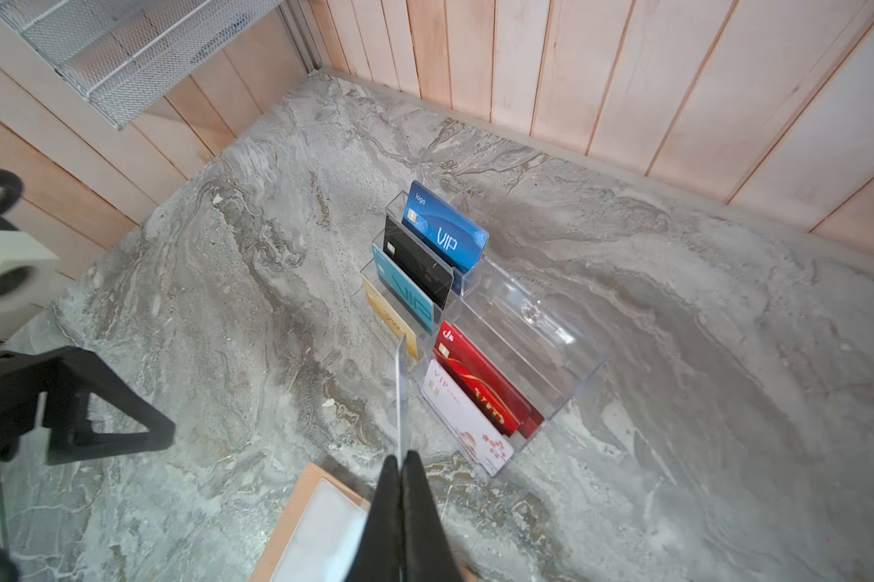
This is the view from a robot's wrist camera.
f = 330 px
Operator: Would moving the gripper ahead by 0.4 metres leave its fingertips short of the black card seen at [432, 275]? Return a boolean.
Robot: False
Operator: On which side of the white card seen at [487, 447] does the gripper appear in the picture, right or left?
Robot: left
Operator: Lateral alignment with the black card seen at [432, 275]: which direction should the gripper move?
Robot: right
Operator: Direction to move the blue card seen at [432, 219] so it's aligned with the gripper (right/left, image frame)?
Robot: left
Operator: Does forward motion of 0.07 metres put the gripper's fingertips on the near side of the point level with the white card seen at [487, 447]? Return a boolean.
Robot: True
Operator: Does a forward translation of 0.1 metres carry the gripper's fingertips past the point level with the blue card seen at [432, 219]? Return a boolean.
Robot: False
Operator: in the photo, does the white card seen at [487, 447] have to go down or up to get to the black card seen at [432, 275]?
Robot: up
